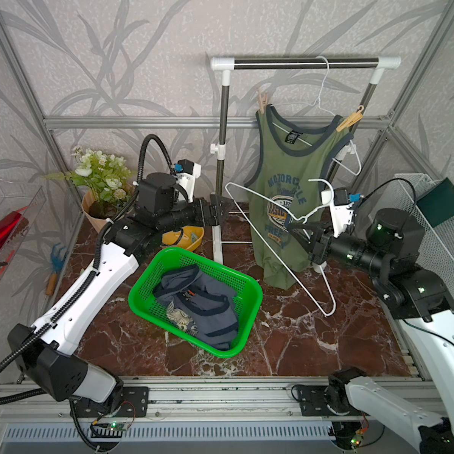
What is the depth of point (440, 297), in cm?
42.4
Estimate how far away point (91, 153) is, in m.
0.927
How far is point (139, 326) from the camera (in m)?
0.888
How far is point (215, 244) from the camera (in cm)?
105.2
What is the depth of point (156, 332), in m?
0.875
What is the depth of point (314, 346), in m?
0.849
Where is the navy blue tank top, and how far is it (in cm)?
(204, 307), 81.4 cm
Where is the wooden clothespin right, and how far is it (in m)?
(355, 117), 0.646 m
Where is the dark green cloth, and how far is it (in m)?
(442, 202), 0.735 m
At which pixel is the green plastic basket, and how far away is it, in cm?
(247, 291), 88.5 cm
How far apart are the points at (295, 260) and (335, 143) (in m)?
0.401
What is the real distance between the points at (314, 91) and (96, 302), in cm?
90.5
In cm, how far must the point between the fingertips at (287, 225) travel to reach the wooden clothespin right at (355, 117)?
30.6
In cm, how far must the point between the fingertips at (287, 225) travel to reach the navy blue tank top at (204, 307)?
35.9
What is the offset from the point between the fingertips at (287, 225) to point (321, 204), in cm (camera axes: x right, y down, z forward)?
4.2, -4.0, -7.6
